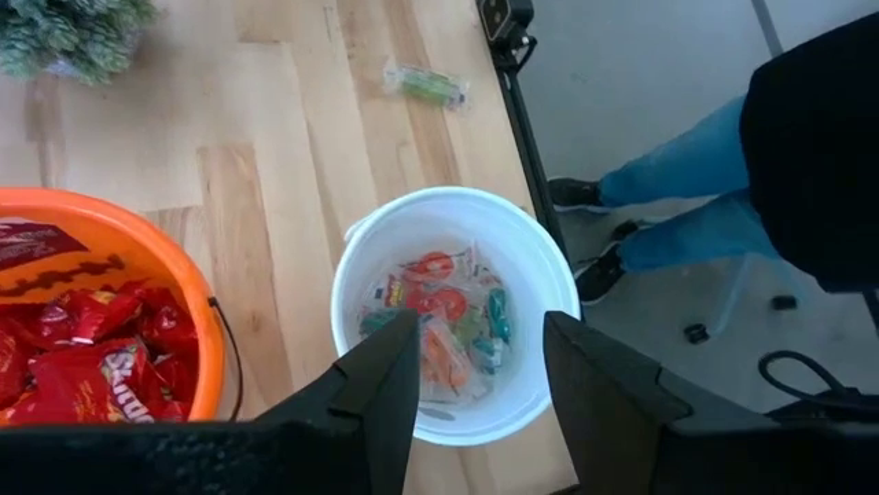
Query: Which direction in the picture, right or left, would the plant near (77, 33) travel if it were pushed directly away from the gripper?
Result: Left
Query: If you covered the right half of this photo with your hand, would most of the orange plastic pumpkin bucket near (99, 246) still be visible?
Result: Yes
